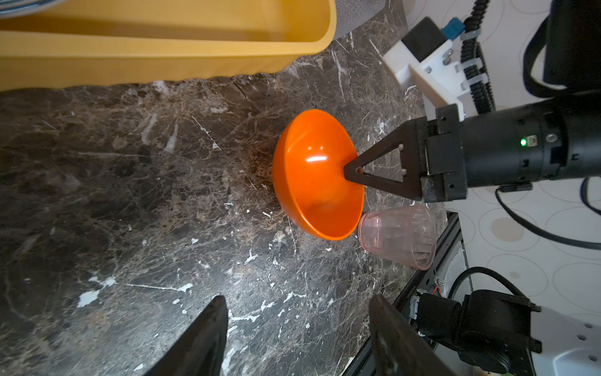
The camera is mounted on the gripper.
left-right and up-down from the gripper's centerline to the yellow-orange plastic bin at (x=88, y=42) (centimeters) ... left: 9 and up: 10
forward distance from the fingertips along the gripper's pointing direction to the yellow-orange plastic bin (centimeters) ... 4
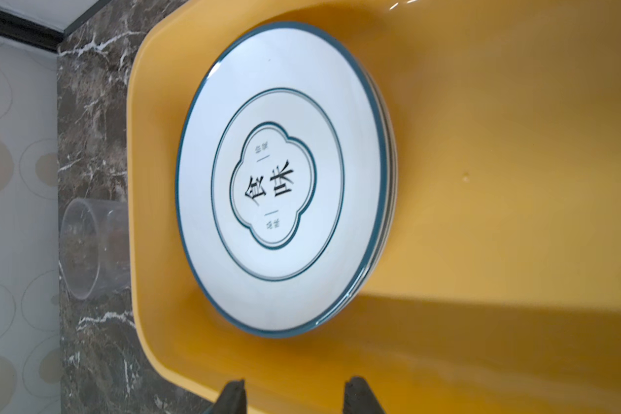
forward distance from the fingertips along the gripper's pointing direction to the yellow-orange plastic bin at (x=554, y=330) (centimeters) ... 6
